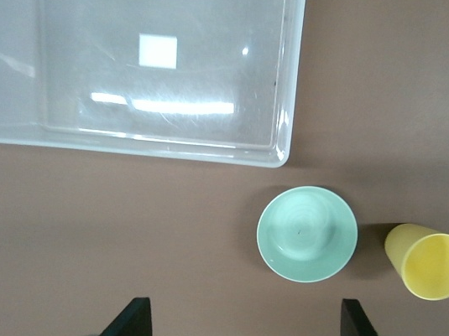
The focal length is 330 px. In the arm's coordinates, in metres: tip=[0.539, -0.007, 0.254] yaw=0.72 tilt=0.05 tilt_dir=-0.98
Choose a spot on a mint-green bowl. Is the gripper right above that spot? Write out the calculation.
Mint-green bowl: at (307, 233)
Going straight down, the gripper lands at: (259, 218)
Offset right in the image ~ 0.063 m
Offset up in the image ~ -0.026 m
Image right, in the arm's axes = (cos(yaw), sin(yaw)) = (cos(0.72), sin(0.72)) = (0.752, 0.659)
Image up, in the arm's axes = (-sin(yaw), cos(yaw)) = (-0.659, 0.752)
Move = offset right * image right + offset up * image up = 0.063 * (0.752, 0.659) + (-0.026) * (-0.659, 0.752) = (0.065, 0.022) m
Target = tip + move = (0.539, -0.007) + (0.065, 0.022) = (0.604, 0.015) m
Length of the move = sqrt(0.065**2 + 0.022**2) = 0.069 m
Lined up (within 0.02 m)? 0.069 >= 0.02, so no
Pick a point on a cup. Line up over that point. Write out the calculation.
Cup: at (432, 261)
Going straight down, the gripper lands at: (259, 218)
Offset right in the image ~ 0.219 m
Offset up in the image ~ -0.059 m
Image right, in the arm's axes = (cos(yaw), sin(yaw)) = (cos(0.72), sin(0.72)) = (0.752, 0.659)
Image up, in the arm's axes = (-sin(yaw), cos(yaw)) = (-0.659, 0.752)
Move = offset right * image right + offset up * image up = 0.219 * (0.752, 0.659) + (-0.059) * (-0.659, 0.752) = (0.204, 0.100) m
Target = tip + move = (0.539, -0.007) + (0.204, 0.100) = (0.743, 0.093) m
Length of the move = sqrt(0.204**2 + 0.100**2) = 0.227 m
Already lined up (within 0.02 m)? 0.227 >= 0.02, so no
